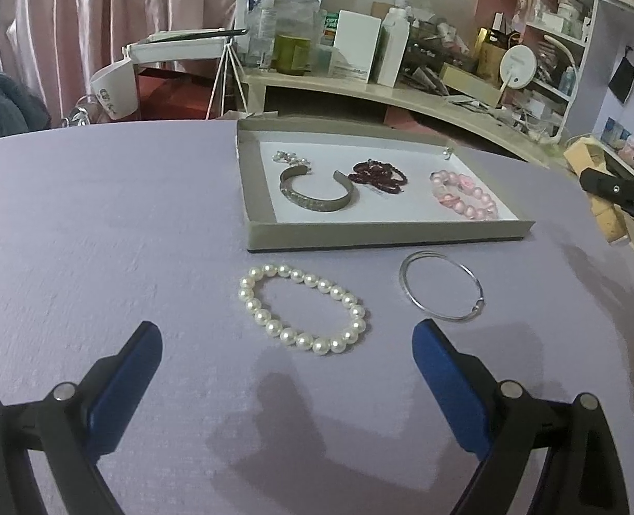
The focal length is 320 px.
(1) camera distance: the spot at (x=388, y=469) less than the spot at (x=452, y=70)? Reply YES or NO.
Solution: YES
(2) Depth to the spot at (x=488, y=24), please. In inches, please.
Solution: Close to 37 in.
(3) Please tell me the depth of the spot at (x=471, y=413) as seen from the camera. In inches, please.
Solution: Maybe 3 in.
(4) Say the depth of the spot at (x=302, y=451). In inches, please.
Solution: 5 in, roughly.
(5) What's the camera's distance to the spot at (x=42, y=275)? In inches, please.
Solution: The depth is 7 in.
(6) Camera distance of the spot at (x=305, y=25)? In inches, please.
Solution: Its depth is about 25 in.
(7) how far the spot at (x=471, y=413) from the spot at (x=488, y=24)
In inches, please.
Solution: I get 59 in.
